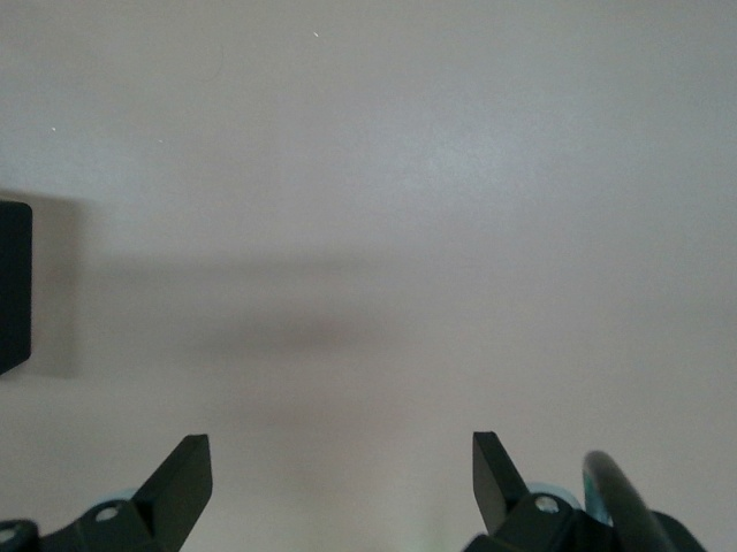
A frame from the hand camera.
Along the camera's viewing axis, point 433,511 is 65.4 cm out.
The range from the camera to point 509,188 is 57.0 cm.
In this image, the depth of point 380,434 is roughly 63.4 cm.
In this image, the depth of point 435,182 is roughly 57.1 cm.
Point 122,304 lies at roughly 61.3 cm from the camera.
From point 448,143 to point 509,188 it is 9.7 cm.
